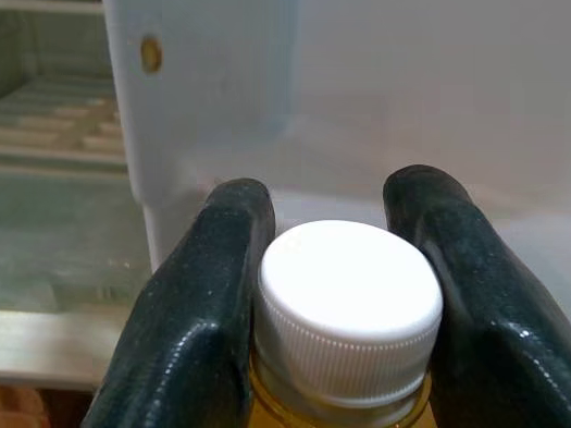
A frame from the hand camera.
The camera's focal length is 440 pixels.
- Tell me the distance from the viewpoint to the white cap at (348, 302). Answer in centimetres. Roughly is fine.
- Depth: 6 centimetres.
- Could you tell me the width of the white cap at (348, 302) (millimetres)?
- I'd estimate 25 millimetres.
